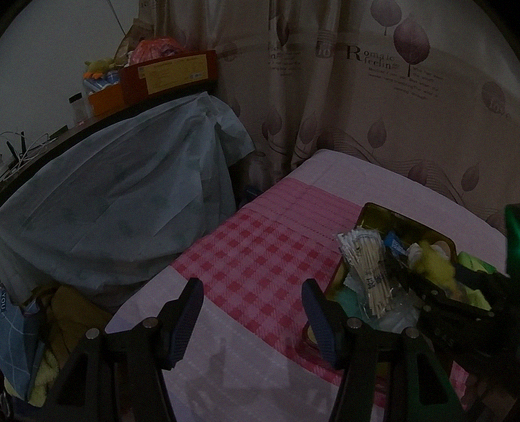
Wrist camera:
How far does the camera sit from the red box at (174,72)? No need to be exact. 520 mm.
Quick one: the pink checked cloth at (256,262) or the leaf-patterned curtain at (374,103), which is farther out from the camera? The leaf-patterned curtain.
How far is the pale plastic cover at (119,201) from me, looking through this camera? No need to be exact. 545 mm.
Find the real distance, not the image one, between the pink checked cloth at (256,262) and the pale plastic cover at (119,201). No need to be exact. 520 mm.
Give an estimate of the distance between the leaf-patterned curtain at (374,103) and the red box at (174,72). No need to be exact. 597 mm.
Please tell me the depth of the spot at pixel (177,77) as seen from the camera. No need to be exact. 538 mm.
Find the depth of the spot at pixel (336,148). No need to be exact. 568 mm.
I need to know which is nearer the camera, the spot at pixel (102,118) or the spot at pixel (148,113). The spot at pixel (102,118).
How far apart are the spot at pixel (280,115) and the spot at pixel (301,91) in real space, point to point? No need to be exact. 98 mm.
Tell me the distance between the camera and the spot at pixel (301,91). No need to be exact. 514 mm.
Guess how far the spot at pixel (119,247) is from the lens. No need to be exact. 560 mm.
